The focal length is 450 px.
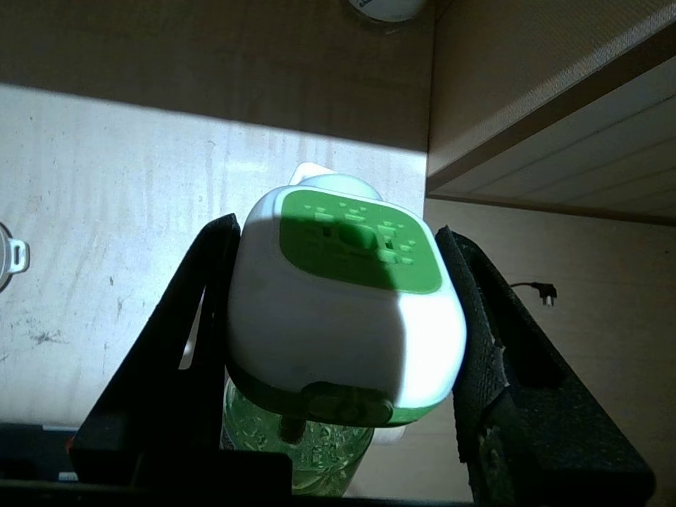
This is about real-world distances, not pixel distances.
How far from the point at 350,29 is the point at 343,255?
299mm

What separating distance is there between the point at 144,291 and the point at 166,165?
84 mm

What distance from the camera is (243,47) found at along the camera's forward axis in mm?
315

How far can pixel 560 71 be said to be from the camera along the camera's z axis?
21.3 cm

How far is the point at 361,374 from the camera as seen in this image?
8.1 centimetres

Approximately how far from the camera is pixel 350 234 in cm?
9.7

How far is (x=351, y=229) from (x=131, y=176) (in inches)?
9.26

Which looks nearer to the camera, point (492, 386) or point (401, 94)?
point (492, 386)

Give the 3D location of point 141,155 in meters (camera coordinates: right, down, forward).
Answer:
(-0.130, -0.064, 0.287)

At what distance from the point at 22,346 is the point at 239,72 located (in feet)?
0.744

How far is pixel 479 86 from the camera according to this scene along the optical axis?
11.11 inches

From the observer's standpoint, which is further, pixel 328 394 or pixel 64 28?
pixel 64 28

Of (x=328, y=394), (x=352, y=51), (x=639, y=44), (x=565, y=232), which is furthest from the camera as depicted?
(x=565, y=232)

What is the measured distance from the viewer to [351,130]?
328 millimetres

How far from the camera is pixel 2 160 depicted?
0.263 m

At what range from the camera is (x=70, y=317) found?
0.264m

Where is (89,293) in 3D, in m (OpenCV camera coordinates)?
(-0.155, 0.025, 0.268)

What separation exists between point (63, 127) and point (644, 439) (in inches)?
58.14

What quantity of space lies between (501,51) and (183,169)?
0.205 metres

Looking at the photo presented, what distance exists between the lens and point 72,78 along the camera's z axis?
0.281 m

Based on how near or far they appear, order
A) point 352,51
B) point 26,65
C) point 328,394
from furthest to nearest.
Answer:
1. point 352,51
2. point 26,65
3. point 328,394

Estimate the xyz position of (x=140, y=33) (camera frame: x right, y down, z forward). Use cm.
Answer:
(-13.5, -15.0, 29.7)
